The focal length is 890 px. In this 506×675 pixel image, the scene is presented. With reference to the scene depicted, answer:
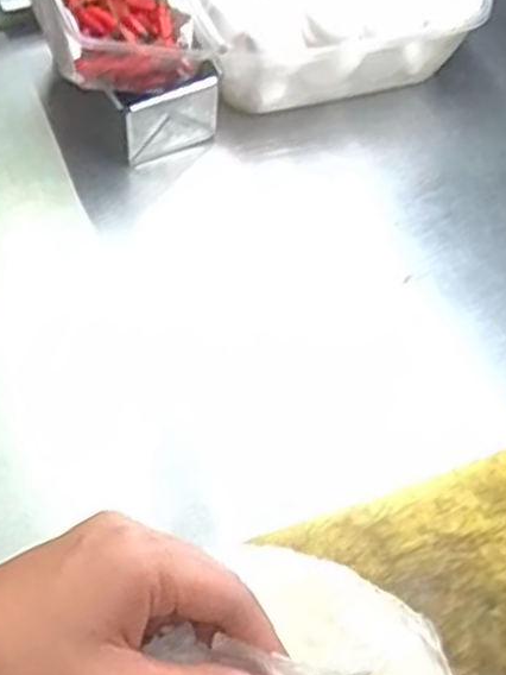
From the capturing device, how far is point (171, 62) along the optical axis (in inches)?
25.67

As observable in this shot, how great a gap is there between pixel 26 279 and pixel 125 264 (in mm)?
72

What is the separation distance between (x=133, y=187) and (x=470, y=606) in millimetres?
393

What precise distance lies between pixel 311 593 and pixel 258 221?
295mm

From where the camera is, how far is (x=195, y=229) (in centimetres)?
67.3

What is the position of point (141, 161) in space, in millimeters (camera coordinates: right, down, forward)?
(-88, -139, 698)

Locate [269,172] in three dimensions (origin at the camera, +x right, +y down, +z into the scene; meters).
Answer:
(0.012, -0.131, 0.714)

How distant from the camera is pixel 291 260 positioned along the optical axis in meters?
0.668

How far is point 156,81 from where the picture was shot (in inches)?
25.90

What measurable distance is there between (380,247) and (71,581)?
43.4 cm

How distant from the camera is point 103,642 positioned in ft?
1.015

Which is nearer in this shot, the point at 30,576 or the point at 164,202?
the point at 30,576

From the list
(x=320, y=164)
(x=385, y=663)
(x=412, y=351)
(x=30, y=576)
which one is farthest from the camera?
(x=320, y=164)

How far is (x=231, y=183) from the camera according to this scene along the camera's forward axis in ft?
2.311

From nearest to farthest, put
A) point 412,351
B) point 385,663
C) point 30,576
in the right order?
point 30,576
point 385,663
point 412,351

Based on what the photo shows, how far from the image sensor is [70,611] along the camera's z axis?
0.306 m

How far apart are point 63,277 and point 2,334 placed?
64 mm

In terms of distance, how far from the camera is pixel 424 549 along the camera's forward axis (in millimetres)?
544

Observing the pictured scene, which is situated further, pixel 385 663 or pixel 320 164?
pixel 320 164

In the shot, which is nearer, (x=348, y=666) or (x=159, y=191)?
(x=348, y=666)

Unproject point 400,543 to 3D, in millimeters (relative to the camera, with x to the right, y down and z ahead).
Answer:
(89, 124, 544)

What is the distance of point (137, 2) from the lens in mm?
685

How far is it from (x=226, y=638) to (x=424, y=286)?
0.391m
